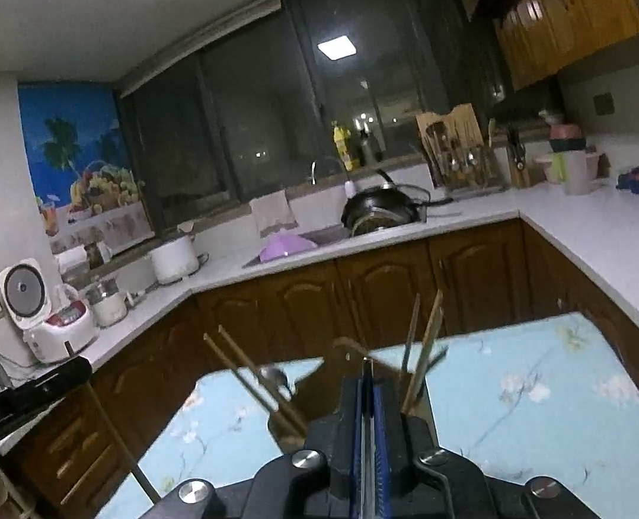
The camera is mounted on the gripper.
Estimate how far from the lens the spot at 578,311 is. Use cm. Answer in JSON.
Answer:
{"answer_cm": 65.4}
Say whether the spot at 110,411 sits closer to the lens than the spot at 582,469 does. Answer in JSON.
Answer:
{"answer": false}
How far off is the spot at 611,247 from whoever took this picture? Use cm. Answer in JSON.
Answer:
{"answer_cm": 57.8}
